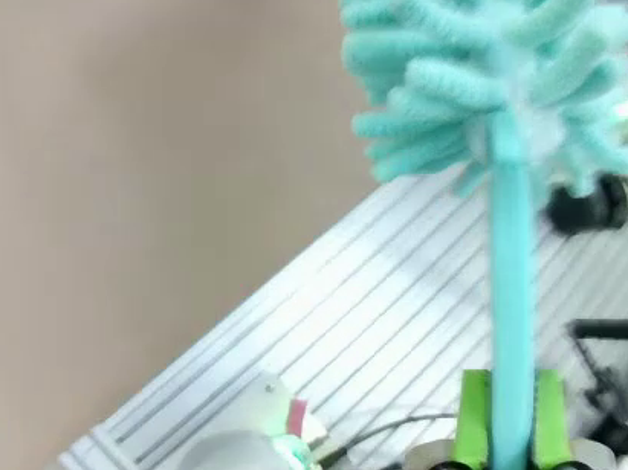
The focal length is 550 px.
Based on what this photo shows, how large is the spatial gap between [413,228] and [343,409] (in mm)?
253

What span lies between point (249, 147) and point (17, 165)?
0.20 meters

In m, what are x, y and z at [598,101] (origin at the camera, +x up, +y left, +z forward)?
(0.035, -0.073, 0.127)

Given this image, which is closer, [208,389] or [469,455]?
[469,455]

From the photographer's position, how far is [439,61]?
0.399 ft

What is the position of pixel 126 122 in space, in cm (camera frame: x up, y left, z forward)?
(9.6, 15.6, 44.0)

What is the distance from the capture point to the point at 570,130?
13.4cm

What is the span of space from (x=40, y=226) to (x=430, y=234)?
49.9 cm

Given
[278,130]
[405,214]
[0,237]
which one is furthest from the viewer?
[405,214]

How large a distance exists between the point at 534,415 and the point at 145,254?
1.193 feet

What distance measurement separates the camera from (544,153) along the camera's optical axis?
126 mm

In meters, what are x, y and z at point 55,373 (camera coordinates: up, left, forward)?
(-0.104, 0.196, 0.379)

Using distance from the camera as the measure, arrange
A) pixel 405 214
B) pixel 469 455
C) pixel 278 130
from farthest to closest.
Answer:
pixel 405 214
pixel 278 130
pixel 469 455

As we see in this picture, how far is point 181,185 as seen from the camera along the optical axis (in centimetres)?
45.2

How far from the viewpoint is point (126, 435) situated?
51.8cm

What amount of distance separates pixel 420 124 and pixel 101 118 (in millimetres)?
367

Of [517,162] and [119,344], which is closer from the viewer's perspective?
[517,162]

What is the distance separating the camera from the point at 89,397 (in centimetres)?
38.9

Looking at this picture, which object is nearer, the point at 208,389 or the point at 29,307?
the point at 29,307

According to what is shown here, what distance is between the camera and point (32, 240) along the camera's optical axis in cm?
38.9

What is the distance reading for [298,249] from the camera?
0.49m

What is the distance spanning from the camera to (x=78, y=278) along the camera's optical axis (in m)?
0.40

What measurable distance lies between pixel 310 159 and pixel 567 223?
18.12 inches
